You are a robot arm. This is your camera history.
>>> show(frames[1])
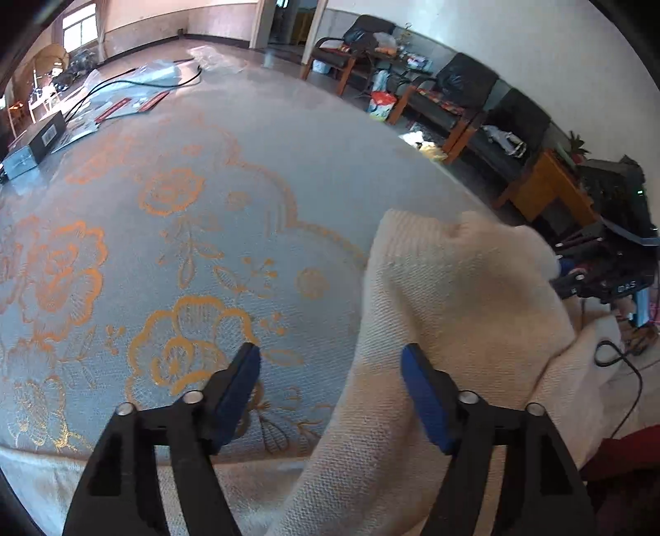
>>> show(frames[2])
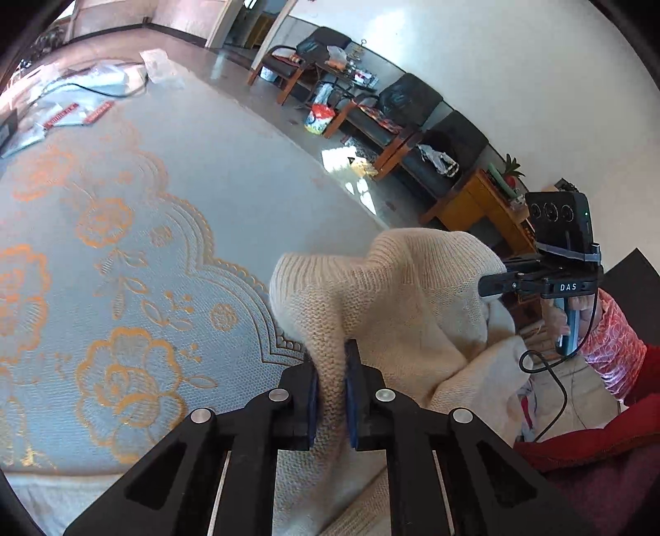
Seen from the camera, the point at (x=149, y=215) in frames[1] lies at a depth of 182 mm.
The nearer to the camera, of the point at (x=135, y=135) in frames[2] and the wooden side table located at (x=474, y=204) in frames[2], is the point at (x=135, y=135) in frames[2].
